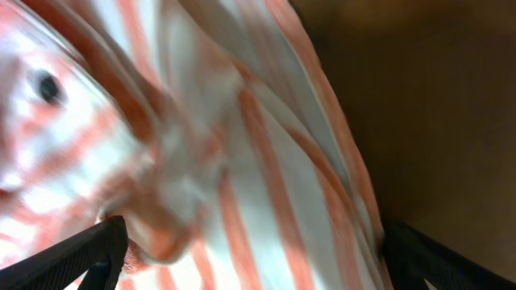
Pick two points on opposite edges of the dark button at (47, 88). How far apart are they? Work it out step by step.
Actual span ≈ 1.1 cm
Endpoints: (41, 75), (54, 101)
Apparent span = √((54 − 41)² + (101 − 75)²) = 29 px
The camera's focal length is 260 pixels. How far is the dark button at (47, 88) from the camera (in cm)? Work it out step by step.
Distance from the camera = focal length × actual span / apparent span = 260 × 1.1 / 29 = 9.9 cm
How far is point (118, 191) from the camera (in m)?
0.10
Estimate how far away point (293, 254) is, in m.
0.09
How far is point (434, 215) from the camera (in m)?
0.09
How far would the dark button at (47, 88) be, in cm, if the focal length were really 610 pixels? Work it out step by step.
Distance from the camera = focal length × actual span / apparent span = 610 × 1.1 / 29 = 23.1 cm
